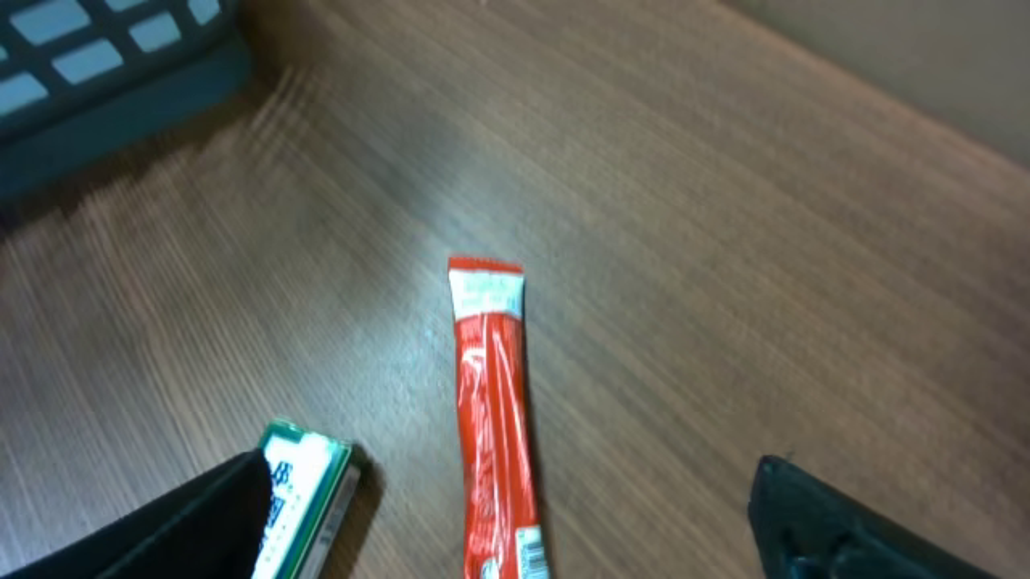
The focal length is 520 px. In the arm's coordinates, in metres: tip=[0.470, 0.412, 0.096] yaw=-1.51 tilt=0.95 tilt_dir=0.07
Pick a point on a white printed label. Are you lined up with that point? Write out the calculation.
White printed label: at (485, 290)
Spot straight below the gripper: (514, 528)
Gap right in the image: about -0.013 m
Gap up in the image: about 0.094 m
Image right, in the arm's axes = (cos(yaw), sin(yaw)) = (cos(-1.51), sin(-1.51)) = (0.061, -0.998)
Image up, in the arm's axes = (-sin(yaw), cos(yaw)) = (0.998, 0.061)
Move = gap right * image right + gap up * image up = -0.013 * (0.061, -0.998) + 0.094 * (0.998, 0.061) = (0.093, 0.019) m
Target = tip + move = (0.470, 0.412) + (0.093, 0.019) = (0.563, 0.431) m
Length of the move = sqrt(0.093^2 + 0.019^2) = 0.095 m
Lined up (within 0.02 m)? 0.095 >= 0.02, so no
